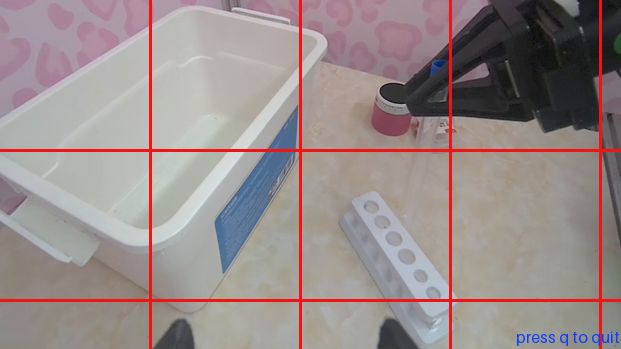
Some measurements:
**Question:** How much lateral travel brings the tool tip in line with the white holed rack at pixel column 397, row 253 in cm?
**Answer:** right by 12.3 cm

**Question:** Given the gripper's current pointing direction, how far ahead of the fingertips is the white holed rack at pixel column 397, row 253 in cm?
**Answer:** roughly 21.4 cm

